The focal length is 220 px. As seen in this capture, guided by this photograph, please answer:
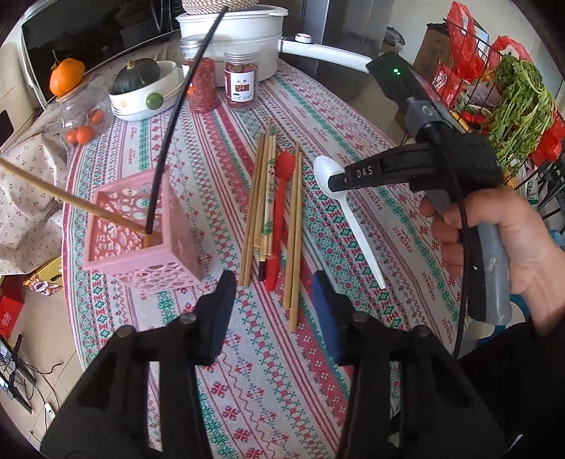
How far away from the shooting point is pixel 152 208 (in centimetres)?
15.8

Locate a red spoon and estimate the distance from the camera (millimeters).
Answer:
(279, 219), 246 millimeters

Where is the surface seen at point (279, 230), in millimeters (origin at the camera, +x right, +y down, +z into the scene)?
(7, 9, 240)

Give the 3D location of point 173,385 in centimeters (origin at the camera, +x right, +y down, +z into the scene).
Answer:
(-2.9, 4.8, 4.5)

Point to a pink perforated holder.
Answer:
[141,233]

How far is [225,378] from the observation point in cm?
16.3

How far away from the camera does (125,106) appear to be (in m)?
0.285

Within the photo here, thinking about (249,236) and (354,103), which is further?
(354,103)

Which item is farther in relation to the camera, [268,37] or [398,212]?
[268,37]

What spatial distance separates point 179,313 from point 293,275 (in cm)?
12.3

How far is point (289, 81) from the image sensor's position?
42.9cm

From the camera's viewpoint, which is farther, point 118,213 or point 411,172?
point 118,213

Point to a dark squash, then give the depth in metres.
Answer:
[136, 75], 0.269 metres

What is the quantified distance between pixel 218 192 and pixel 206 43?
0.185m

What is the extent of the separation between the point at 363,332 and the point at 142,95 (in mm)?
425

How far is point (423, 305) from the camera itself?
19.8 centimetres

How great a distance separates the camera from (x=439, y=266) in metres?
0.222

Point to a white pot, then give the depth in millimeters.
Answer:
[240,39], 288 millimeters

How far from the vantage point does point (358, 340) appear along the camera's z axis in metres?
0.067

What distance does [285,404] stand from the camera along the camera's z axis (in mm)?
152

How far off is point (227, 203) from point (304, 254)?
0.110 m
